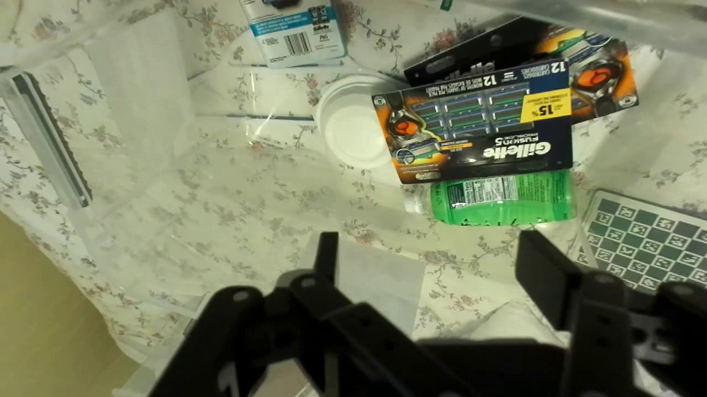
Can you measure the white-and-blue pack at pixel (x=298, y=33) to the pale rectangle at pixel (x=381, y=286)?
32.2 cm
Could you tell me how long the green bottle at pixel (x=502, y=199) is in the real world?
22.0 cm
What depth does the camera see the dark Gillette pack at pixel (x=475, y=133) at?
44.4 cm
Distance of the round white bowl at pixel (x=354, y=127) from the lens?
50.2 cm
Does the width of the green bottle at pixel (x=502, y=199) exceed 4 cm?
yes
